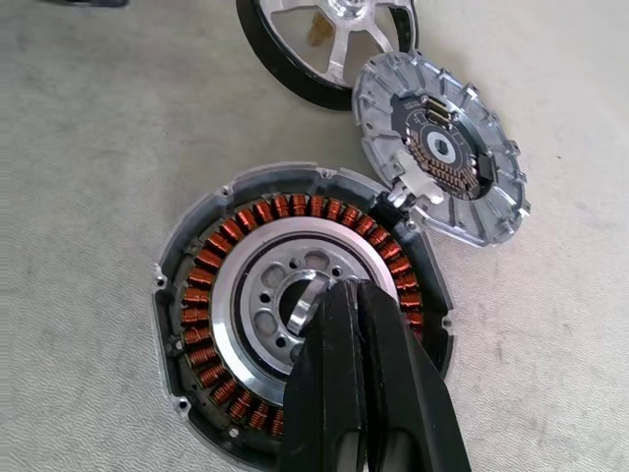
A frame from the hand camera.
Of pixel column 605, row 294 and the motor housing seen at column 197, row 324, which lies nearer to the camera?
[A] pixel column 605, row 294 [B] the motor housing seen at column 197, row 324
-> B
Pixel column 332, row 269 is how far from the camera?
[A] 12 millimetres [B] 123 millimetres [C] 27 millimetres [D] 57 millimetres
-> B
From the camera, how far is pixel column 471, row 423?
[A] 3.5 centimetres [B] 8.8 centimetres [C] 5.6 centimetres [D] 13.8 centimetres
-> D
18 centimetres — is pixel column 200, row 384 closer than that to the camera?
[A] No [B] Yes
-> B
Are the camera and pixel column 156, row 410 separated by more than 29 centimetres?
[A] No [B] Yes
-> A
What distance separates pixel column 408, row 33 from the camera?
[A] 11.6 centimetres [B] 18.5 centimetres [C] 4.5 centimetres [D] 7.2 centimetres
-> B
